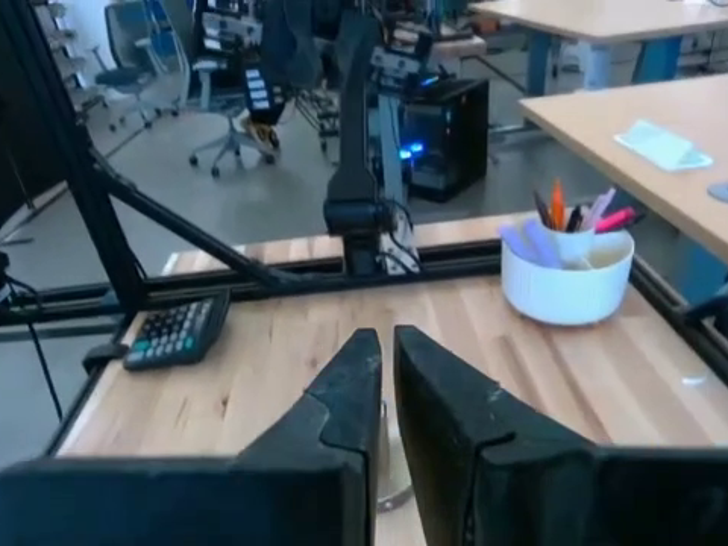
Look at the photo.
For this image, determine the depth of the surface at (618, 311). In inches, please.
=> 25.1 inches
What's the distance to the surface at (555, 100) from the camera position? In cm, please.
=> 122.5 centimeters
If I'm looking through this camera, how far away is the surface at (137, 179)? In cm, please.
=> 355.3 centimeters
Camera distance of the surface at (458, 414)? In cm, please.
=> 6.8 centimeters
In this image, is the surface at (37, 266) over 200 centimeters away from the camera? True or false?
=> true
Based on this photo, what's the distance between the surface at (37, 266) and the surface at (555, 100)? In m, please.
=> 2.694 meters
